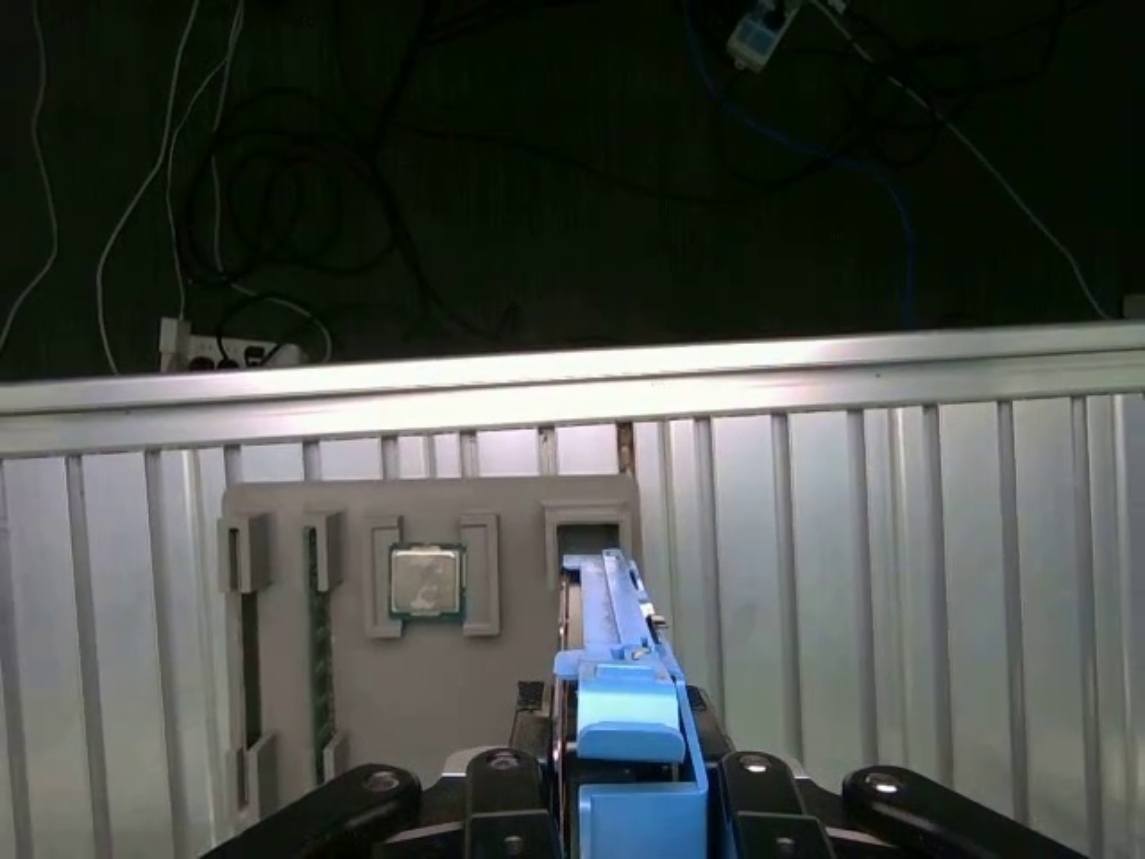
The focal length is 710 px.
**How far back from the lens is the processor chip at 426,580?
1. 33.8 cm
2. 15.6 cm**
1

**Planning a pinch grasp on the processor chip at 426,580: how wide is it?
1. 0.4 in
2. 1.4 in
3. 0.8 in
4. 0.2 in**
2

